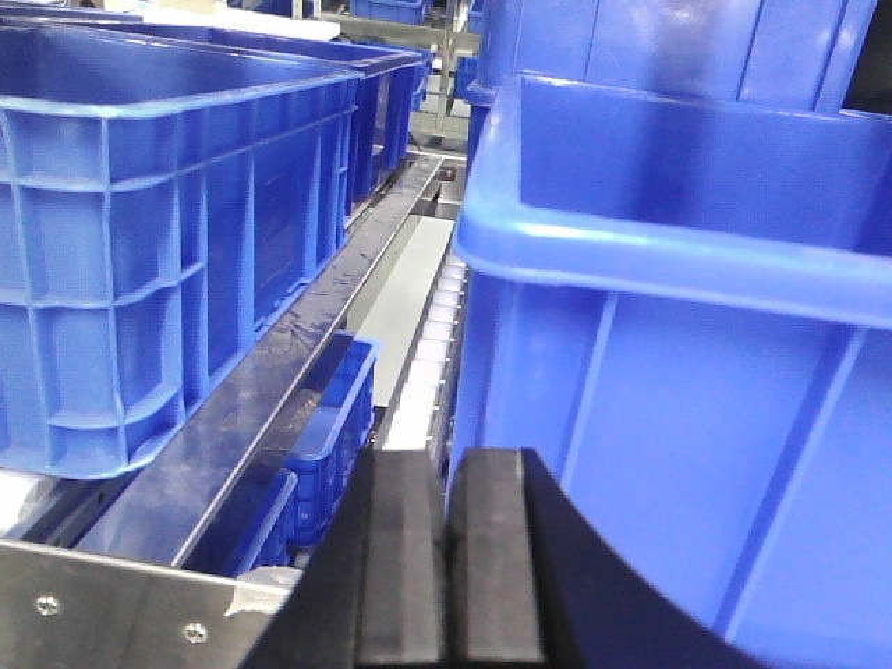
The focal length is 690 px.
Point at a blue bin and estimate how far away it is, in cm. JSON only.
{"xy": [772, 52], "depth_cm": 59.5}
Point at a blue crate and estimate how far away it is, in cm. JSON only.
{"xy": [679, 326], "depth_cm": 20.2}
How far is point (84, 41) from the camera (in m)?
0.63
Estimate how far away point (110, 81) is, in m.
0.65
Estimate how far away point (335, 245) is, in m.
0.61
